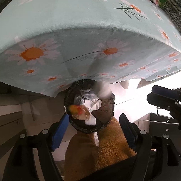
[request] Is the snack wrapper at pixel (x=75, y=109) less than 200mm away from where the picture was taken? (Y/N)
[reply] N
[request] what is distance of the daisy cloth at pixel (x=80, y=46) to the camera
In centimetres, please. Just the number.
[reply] 8.8
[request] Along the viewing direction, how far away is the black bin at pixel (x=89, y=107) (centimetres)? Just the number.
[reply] 45.5
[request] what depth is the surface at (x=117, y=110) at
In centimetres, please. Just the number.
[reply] 99.9
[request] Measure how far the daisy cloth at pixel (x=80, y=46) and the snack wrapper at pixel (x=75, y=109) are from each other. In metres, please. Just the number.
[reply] 0.336
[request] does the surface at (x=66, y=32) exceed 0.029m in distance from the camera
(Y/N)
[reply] Y
